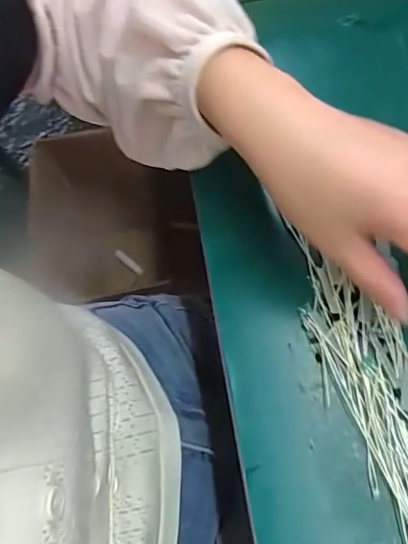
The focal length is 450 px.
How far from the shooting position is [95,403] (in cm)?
34.7

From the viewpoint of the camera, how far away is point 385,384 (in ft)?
0.848

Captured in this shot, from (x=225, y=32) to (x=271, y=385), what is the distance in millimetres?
202

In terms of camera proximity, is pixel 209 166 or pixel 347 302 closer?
pixel 347 302

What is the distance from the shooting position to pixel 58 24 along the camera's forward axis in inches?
10.93

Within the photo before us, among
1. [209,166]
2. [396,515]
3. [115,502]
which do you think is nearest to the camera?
[396,515]

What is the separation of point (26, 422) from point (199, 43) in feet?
0.691

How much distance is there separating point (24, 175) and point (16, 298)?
45.69 inches

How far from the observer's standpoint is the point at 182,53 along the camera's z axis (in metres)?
0.232

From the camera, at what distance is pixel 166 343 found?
0.464m

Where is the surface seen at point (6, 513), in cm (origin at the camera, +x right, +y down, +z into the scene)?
(-8.6, 10.6, 23.4)

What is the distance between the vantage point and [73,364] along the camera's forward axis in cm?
29.0

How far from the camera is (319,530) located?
0.249 meters

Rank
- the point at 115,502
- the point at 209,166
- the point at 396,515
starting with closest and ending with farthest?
the point at 396,515, the point at 209,166, the point at 115,502

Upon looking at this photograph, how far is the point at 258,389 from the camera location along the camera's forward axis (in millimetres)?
278

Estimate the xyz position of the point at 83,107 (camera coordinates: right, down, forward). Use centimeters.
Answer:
(-8.1, -11.6, 32.0)

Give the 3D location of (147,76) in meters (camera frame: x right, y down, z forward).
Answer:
(-0.029, -0.106, 0.240)

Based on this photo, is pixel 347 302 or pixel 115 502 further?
pixel 115 502

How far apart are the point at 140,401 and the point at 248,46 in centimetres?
27.1

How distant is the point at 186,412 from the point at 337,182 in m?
0.268

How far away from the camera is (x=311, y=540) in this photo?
24.9cm

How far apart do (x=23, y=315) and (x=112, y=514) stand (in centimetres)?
17.0

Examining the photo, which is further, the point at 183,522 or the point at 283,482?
the point at 183,522
